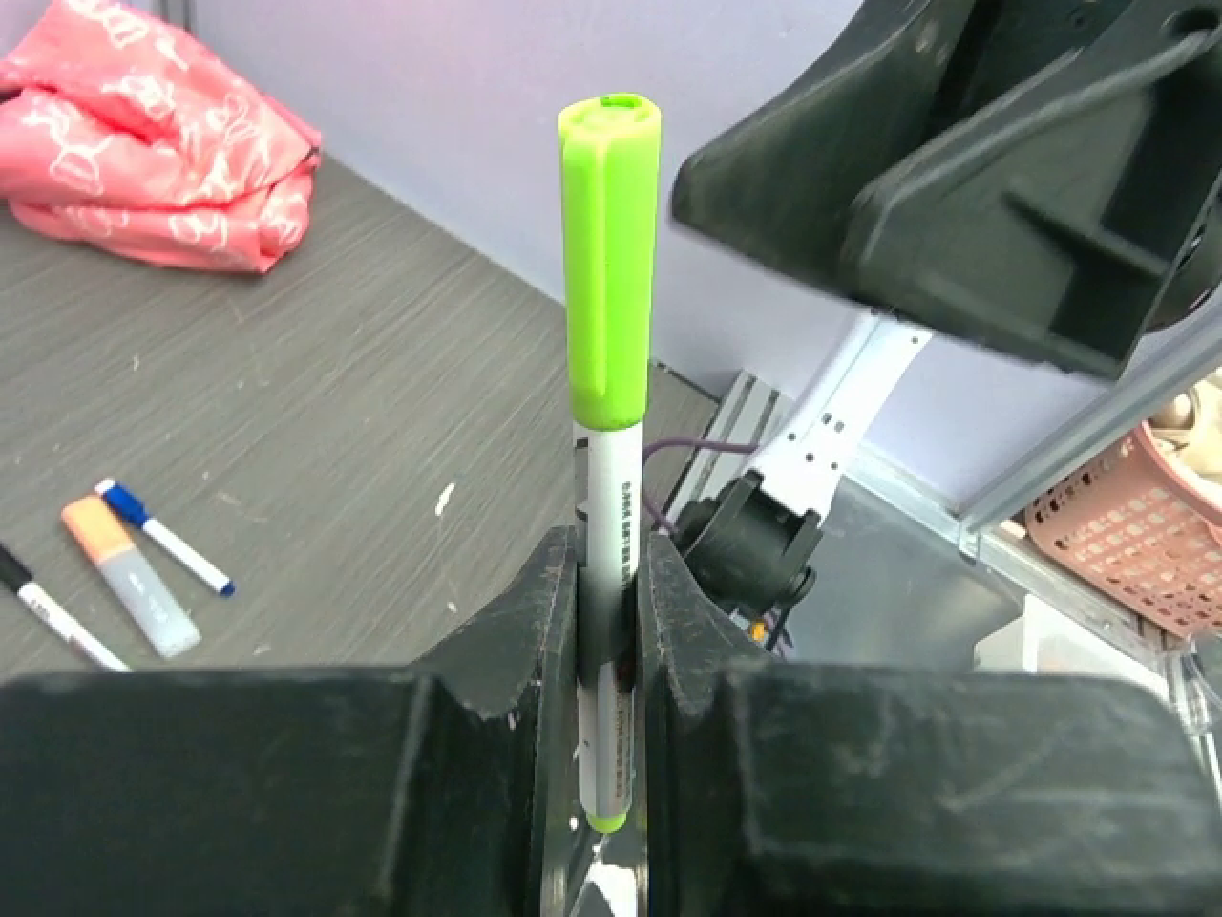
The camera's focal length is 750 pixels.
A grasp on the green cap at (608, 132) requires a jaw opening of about 0.011 m.
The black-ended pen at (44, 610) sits 0.422 m from the camera.
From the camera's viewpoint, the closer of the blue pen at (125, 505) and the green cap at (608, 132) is the green cap.
